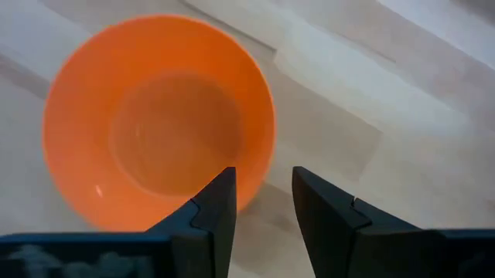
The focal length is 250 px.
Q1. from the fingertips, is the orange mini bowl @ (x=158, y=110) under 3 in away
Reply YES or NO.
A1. NO

